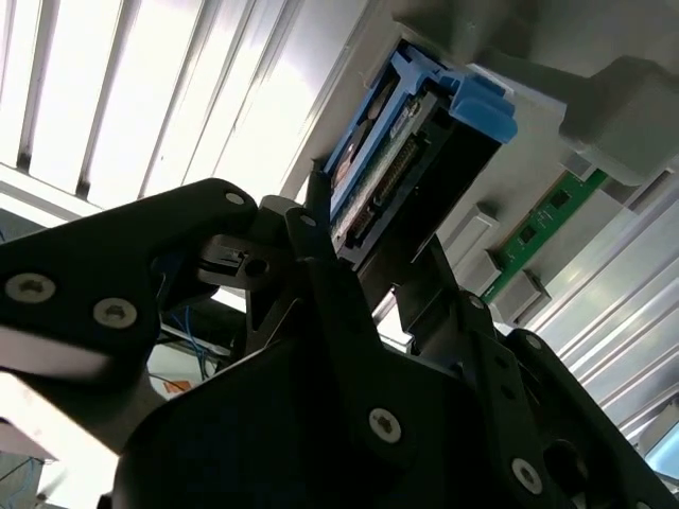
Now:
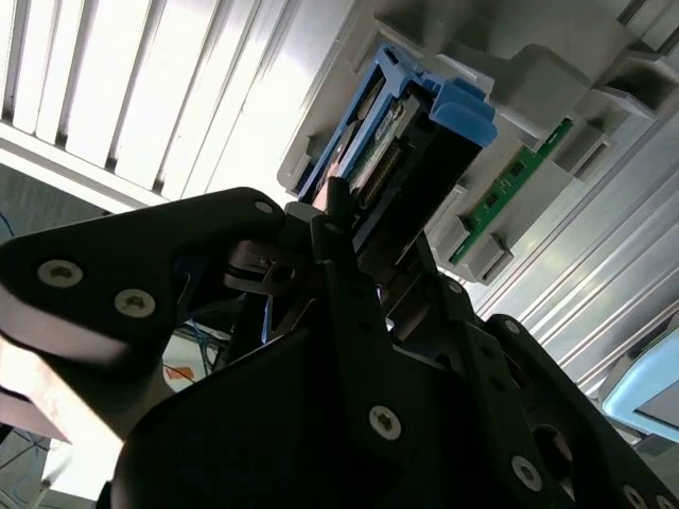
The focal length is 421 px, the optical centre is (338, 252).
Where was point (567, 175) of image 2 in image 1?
[617, 205]
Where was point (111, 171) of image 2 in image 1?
[84, 198]
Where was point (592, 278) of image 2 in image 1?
[637, 317]
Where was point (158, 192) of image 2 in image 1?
hidden
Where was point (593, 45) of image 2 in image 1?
[659, 51]
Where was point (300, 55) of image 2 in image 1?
[304, 63]
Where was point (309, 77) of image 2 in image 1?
[314, 91]
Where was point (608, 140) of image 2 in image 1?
[671, 166]
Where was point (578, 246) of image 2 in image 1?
[624, 283]
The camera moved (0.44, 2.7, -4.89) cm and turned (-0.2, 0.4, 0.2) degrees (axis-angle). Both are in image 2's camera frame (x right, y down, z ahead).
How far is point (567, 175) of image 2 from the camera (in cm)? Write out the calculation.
Same point in image 1: (617, 205)
Lens distortion: small
Without the rotation = (617, 205) rotated by (0.2, -0.4, -0.2) degrees = (613, 203)
Disparity in x = 613 - 567 = 46 px
Pixels from centre = 613 - 338 = 275 px
Depth = (focal length · move right - pixels from centre · move ahead) / disparity = (421 · 0.44 - 275 · (-4.89)) / 46 = (185.24 - (-1344.75)) / 46 = 1529.99 / 46 = 33.3 cm
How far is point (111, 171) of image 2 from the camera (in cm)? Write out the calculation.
Same point in image 1: (84, 198)
Lens distortion: small
Without the rotation = (84, 198) rotated by (0.2, -0.4, -0.2) degrees = (80, 197)
Disparity in x = 80 - 111 = -31 px
Pixels from centre = 80 - 338 = -258 px
Depth = (focal length · move right - pixels from centre · move ahead) / disparity = (421 · 0.44 - (-258) · (-4.89)) / (-31) = (185.24 - 1261.62) / (-31) = -1076.38 / (-31) = 34.7 cm
